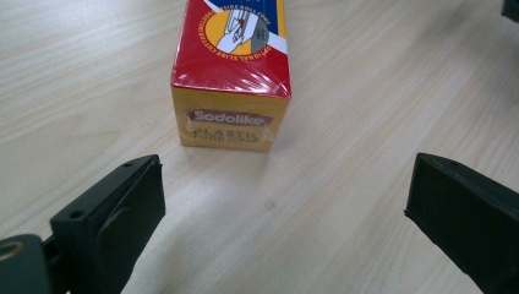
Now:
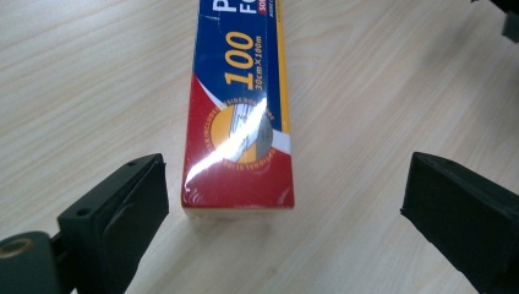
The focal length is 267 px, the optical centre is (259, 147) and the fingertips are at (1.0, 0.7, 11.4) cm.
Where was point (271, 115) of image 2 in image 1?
[267, 20]
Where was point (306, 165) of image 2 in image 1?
[307, 108]
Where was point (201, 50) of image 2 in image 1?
out of view
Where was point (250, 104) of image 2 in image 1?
[246, 10]
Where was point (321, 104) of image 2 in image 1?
[321, 58]
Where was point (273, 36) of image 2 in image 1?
out of view
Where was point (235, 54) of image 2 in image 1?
out of view
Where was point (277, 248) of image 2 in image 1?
[275, 181]
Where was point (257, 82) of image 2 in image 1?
out of view
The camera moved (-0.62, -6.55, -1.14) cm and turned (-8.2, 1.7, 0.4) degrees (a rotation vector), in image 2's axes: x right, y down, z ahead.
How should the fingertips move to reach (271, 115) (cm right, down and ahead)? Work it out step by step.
In image 1: (267, 20)
Lens distortion: small
Corrected for the turn = (267, 20) rotated by (8.2, -1.7, -0.4) degrees = (258, -31)
Shift in y = -31 - 115 = -146 px
Pixels from centre = -31 - 147 = -178 px
Depth = (focal length · move down - pixels from centre · move ahead) / shift = (267 · (-6.55) - (-178) · (-1.14)) / (-146) = (-1748.85 - 202.92) / (-146) = -1951.77 / (-146) = 13.4 cm
Right of the camera = (x - centre x) · depth / focal length = (271 - 259) · 13.4 / 267 = 0.6 cm
Down from the camera = (y - centre y) · depth / focal length = (115 - 147) · 13.4 / 267 = -1.6 cm
From the fingertips = (right, down, depth) - fingertips = (0.6, -1.6, 13.4) - (1.0, 0.7, 11.4) = (-0.4, -2.3, 2.0) cm
Is that point where the fingertips would close? no
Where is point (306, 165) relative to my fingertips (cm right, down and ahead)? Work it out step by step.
In image 1: (307, 108)
Lens distortion: small
Corrected for the turn = (307, 108) rotated by (8.2, -1.7, -0.4) degrees = (300, 68)
Shift in y = 68 - 165 = -97 px
Pixels from centre = 68 - 147 = -79 px
Depth = (focal length · move down - pixels from centre · move ahead) / shift = (267 · (-6.55) - (-79) · (-1.14)) / (-97) = (-1748.85 - 90.06) / (-97) = -1838.91 / (-97) = 19.0 cm
Right of the camera = (x - centre x) · depth / focal length = (306 - 259) · 19.0 / 267 = 3.3 cm
Down from the camera = (y - centre y) · depth / focal length = (165 - 147) · 19.0 / 267 = 1.3 cm
From the fingertips = (right, down, depth) - fingertips = (3.3, 1.3, 19.0) - (1.0, 0.7, 11.4) = (2.3, 0.6, 7.6) cm
Is that point where the fingertips would close? no
